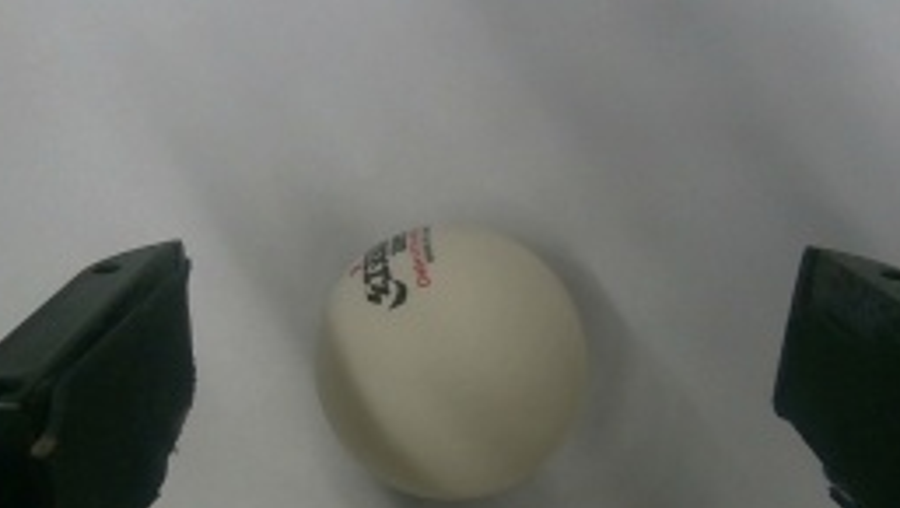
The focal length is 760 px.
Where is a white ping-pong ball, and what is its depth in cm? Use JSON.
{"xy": [457, 355], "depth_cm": 9.5}
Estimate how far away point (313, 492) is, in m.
0.13
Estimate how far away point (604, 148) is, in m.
0.14
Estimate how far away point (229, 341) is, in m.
0.14
